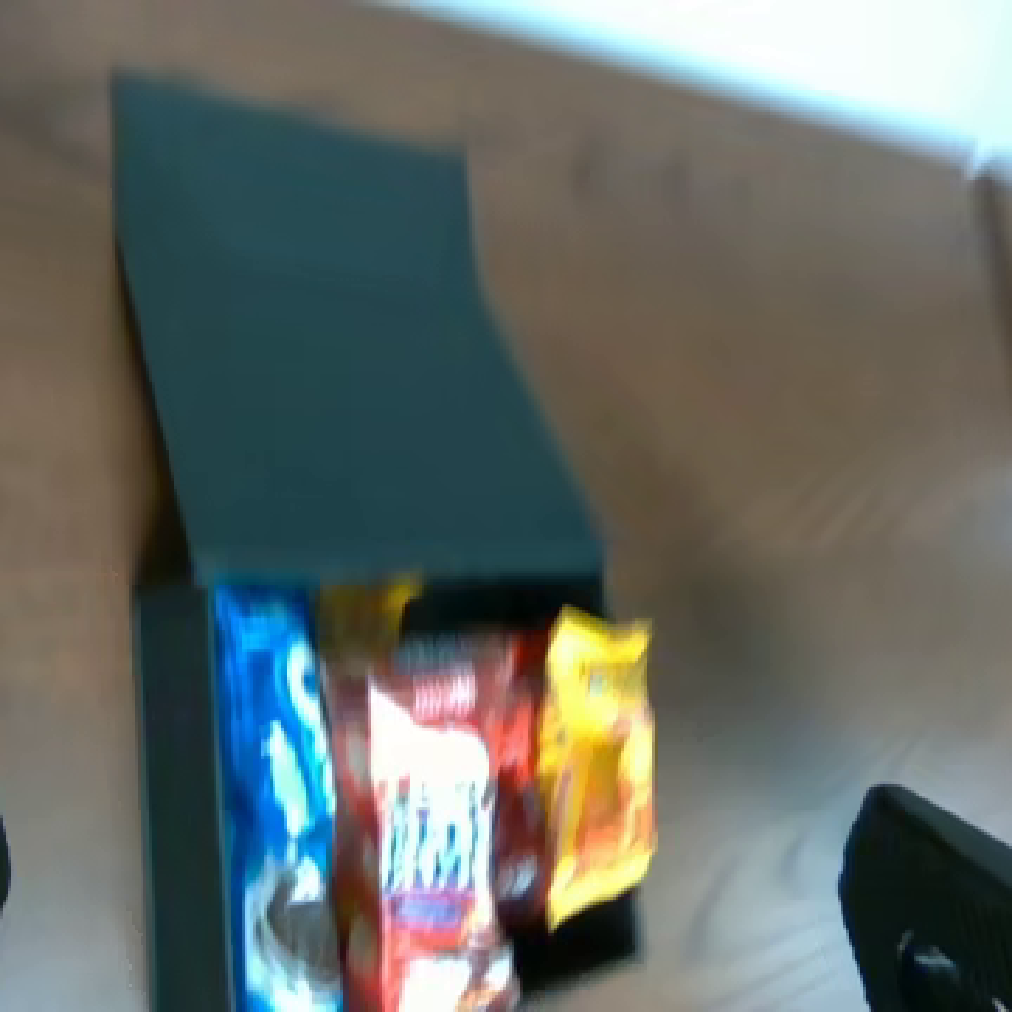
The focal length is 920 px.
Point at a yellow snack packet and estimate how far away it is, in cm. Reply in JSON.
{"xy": [594, 754], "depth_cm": 37.7}
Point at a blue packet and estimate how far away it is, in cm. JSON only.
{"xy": [271, 701], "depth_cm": 32.5}
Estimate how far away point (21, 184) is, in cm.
38.7
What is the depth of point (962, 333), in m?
0.84
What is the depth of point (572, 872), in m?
0.38
